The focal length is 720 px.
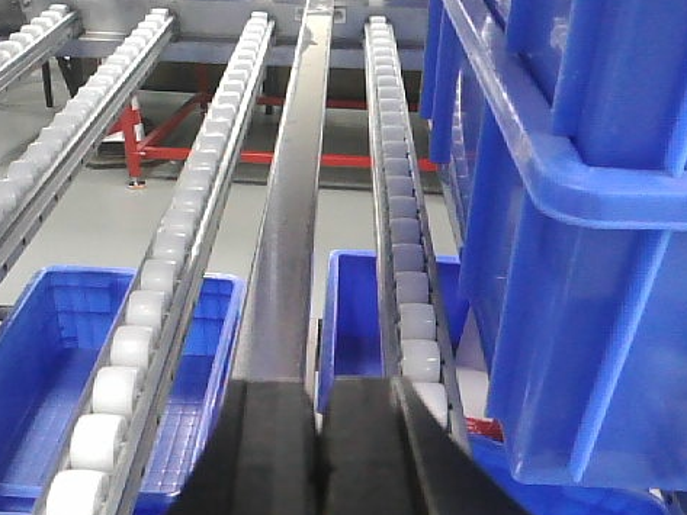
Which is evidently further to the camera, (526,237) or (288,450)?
(526,237)

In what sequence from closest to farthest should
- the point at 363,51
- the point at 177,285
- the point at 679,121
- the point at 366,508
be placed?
the point at 366,508, the point at 679,121, the point at 177,285, the point at 363,51

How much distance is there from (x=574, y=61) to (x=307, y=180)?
0.355 metres

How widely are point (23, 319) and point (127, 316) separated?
0.714 m

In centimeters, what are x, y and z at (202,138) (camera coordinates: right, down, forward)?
(-14.5, -12.3, 72.5)

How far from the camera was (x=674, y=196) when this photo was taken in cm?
23.5

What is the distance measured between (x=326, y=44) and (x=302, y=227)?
59.6 centimetres

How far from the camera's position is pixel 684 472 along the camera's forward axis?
330 millimetres

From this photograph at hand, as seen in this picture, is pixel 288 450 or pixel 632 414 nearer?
pixel 288 450

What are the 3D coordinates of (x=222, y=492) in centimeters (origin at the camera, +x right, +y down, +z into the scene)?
(-1.5, 2.8, 8.7)

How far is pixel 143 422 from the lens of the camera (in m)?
0.392

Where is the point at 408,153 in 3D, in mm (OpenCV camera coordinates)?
(63, -102, 697)

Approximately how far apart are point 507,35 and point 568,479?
0.219 meters

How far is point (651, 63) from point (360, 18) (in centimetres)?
96.3

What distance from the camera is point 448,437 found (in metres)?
0.100

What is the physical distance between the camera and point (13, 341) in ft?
3.385

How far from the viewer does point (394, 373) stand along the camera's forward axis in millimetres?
447

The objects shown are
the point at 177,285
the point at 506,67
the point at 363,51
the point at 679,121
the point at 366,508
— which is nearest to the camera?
the point at 366,508

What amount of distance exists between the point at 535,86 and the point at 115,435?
0.858 ft

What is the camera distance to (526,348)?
32.5 cm

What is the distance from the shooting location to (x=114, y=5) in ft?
3.657

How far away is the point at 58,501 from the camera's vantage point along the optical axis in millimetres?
327

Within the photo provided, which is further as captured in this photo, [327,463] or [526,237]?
[526,237]
